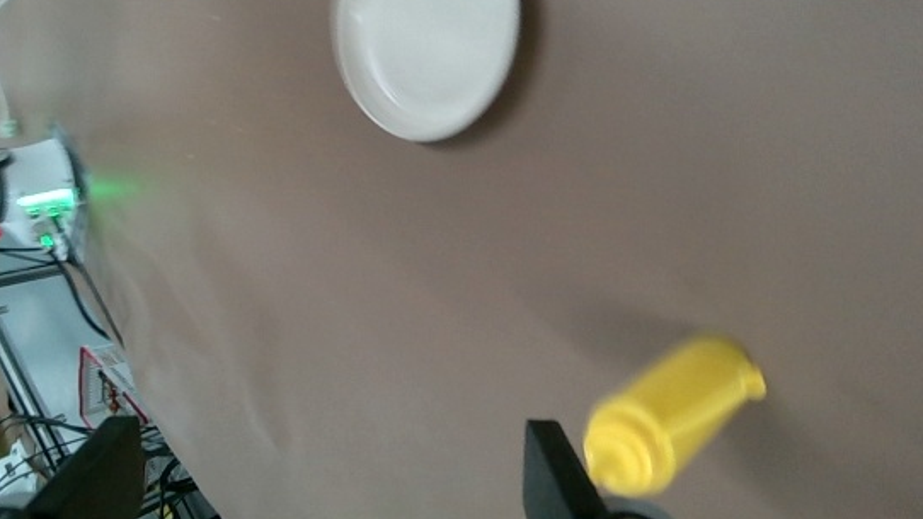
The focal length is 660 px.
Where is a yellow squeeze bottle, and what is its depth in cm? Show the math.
Location: (653, 426)
Edges: (636, 380), (698, 448)
Apparent span = sqrt((698 - 636)^2 + (448 - 380)^2) = 92 px
True span ≈ 4.7 cm
Depth = focal length * true span / apparent span = 660 * 4.7 / 92 = 33.7 cm
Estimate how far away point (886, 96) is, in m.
0.359
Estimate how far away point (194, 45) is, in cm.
88.7
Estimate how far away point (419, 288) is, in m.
0.630
